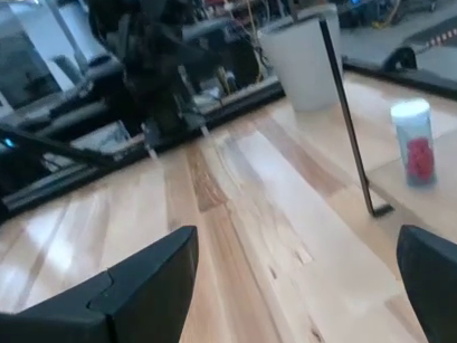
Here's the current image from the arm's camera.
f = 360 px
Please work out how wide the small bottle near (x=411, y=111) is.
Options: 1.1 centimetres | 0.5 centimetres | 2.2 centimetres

2.2 centimetres

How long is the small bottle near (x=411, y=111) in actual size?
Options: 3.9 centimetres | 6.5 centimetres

6.5 centimetres

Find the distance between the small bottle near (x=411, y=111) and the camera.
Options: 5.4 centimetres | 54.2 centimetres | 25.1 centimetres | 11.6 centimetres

25.1 centimetres

